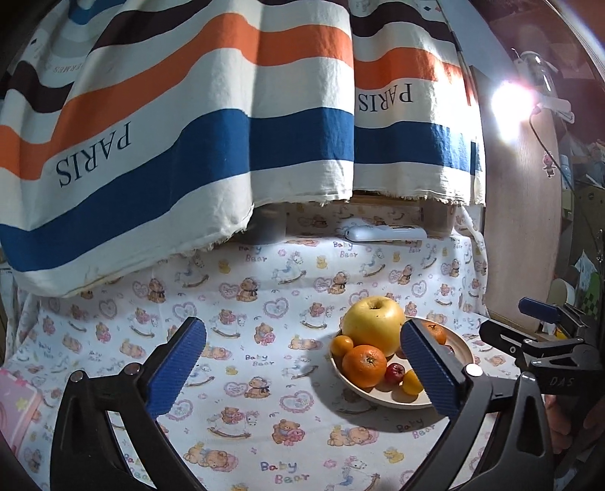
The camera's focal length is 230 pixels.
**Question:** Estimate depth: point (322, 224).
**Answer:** 0.420 m

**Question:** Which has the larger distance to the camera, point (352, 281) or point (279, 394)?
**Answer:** point (352, 281)

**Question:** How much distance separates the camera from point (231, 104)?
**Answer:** 0.173 m

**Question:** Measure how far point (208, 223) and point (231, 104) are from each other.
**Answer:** 0.112 m

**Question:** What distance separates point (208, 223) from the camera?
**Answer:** 0.181 m

